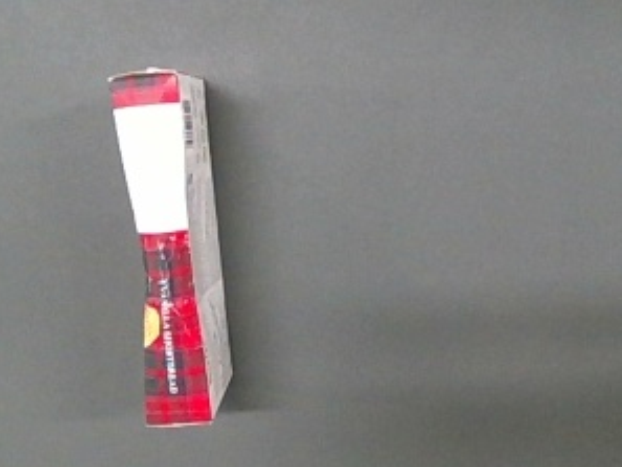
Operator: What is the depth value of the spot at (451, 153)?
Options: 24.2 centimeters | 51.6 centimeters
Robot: 51.6 centimeters
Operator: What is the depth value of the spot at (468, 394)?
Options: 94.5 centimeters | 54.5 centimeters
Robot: 54.5 centimeters
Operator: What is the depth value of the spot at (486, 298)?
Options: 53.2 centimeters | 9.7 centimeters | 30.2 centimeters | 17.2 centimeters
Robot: 53.2 centimeters
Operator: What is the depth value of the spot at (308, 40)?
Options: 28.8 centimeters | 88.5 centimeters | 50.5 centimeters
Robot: 50.5 centimeters
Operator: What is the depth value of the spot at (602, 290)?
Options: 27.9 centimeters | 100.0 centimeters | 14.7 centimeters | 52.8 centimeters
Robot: 52.8 centimeters
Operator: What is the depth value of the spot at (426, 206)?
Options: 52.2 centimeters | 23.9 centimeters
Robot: 52.2 centimeters
